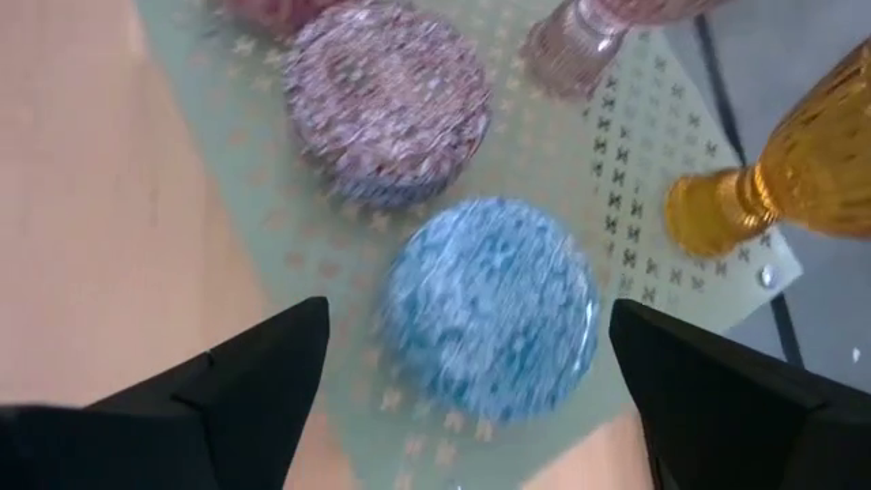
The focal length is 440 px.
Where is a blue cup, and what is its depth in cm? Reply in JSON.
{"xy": [491, 306], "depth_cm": 11.6}
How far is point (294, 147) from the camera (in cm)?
15.4
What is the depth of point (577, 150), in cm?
18.7
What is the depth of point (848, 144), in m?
0.122
